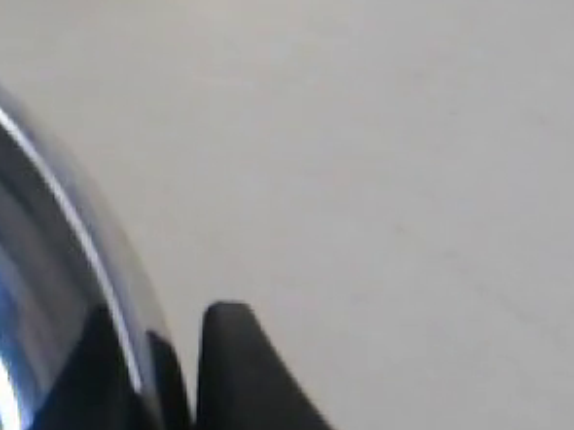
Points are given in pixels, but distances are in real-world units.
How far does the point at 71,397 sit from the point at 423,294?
0.400ft

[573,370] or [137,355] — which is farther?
[573,370]

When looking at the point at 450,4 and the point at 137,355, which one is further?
the point at 450,4

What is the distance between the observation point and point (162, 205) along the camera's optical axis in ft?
0.669

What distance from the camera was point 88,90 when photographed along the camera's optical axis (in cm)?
21.1

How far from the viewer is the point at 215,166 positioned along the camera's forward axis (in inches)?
8.22

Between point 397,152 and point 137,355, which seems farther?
point 397,152

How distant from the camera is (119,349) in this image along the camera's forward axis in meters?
0.102

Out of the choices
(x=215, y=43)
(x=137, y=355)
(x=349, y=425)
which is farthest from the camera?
(x=215, y=43)

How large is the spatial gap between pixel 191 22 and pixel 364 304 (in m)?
0.076

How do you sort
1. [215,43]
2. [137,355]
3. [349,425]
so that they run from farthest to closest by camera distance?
[215,43]
[349,425]
[137,355]

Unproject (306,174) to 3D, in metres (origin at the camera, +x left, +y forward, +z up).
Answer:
(-0.004, 0.211, 0.009)

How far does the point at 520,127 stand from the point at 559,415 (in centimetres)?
6.2

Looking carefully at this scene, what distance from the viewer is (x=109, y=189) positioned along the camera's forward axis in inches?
8.01

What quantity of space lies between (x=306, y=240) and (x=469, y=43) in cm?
6.4

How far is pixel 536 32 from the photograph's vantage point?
232mm

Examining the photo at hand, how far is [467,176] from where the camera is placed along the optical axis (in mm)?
216

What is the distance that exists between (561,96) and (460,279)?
5.2 centimetres

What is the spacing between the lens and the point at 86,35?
8.53 inches

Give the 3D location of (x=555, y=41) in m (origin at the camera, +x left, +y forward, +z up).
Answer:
(-0.063, 0.232, 0.041)

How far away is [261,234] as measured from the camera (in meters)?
0.205

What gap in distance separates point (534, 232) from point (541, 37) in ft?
0.162

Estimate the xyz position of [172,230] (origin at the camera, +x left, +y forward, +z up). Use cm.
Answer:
(2.4, 20.2, -0.3)
